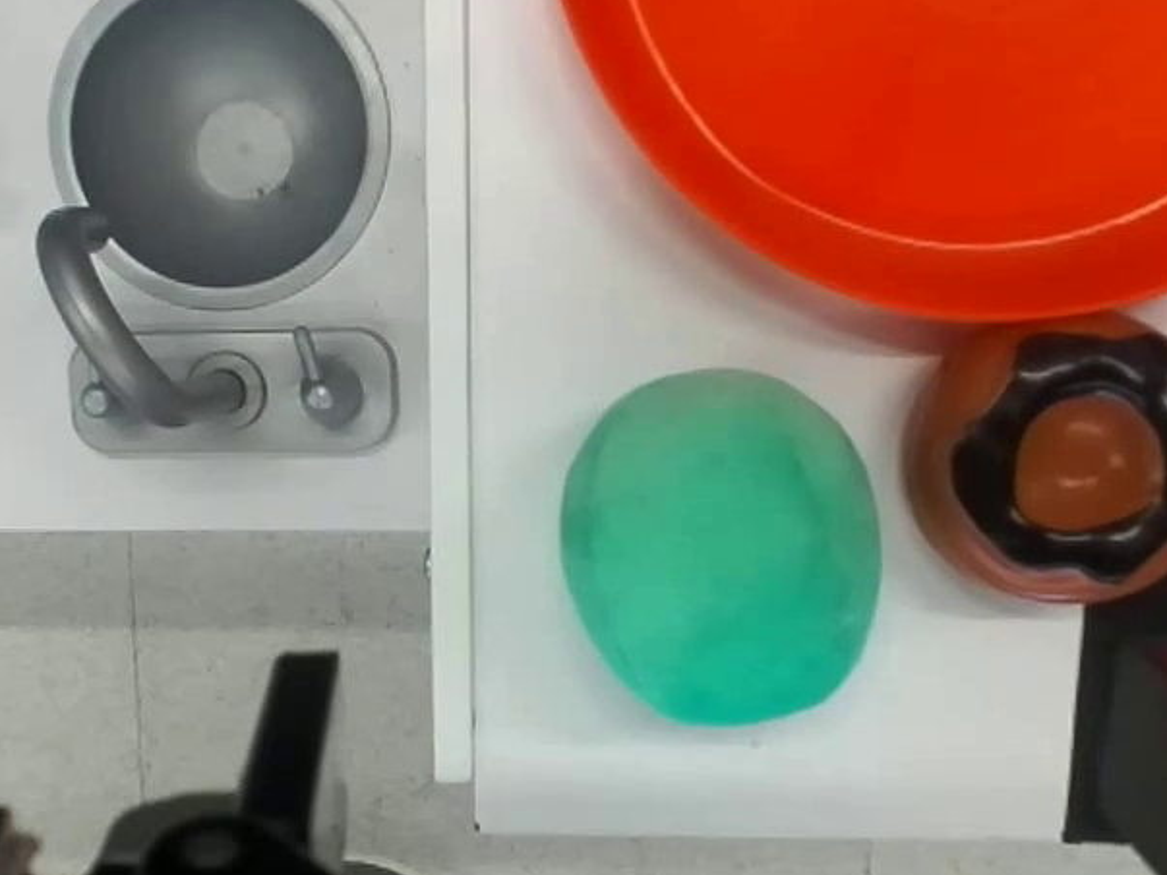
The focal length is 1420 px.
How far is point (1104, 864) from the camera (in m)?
1.150
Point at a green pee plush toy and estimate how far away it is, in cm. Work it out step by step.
Position in the image: (724, 543)
Endpoints: (720, 368), (720, 726)
Size in the image = 726 − 368 = 358 px
Real size ≈ 6.8 cm
Depth = focal length × real size / size in the image = 1420 × 6.8 / 358 = 27.0 cm
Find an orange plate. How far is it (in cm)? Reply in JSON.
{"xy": [1011, 86], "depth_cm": 28.6}
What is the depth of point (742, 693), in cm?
26.4
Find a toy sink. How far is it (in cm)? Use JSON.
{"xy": [225, 124], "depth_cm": 70.0}
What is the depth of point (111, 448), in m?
0.683
